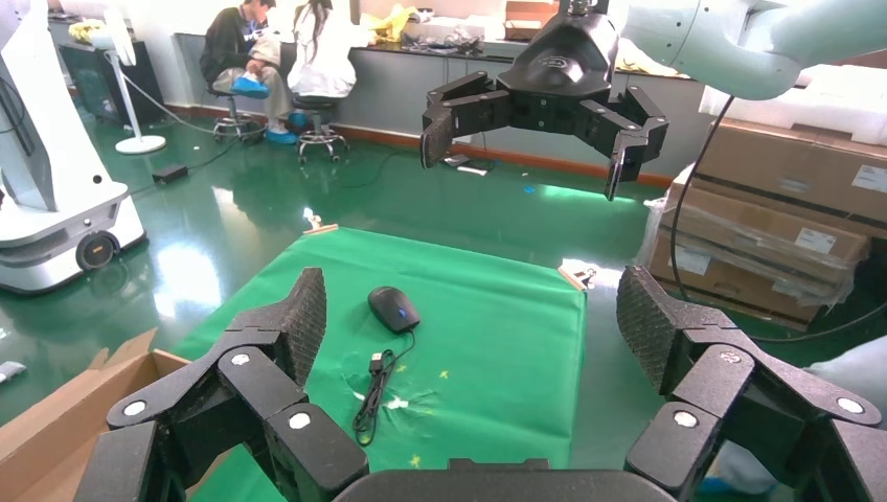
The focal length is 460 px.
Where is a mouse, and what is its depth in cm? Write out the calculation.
Location: (392, 307)
Edges: (377, 287), (409, 330)
Size in pixels = √((409 − 377)² + (330 − 287)²) = 54 px
True size ≈ 8.8 cm
Distance = focal length × true size / size in pixels = 460 × 8.8 / 54 = 75.0 cm
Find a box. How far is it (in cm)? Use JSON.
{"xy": [808, 173], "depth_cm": 152.4}
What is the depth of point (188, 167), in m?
3.139
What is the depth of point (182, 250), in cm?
229.9
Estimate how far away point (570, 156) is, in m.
3.184
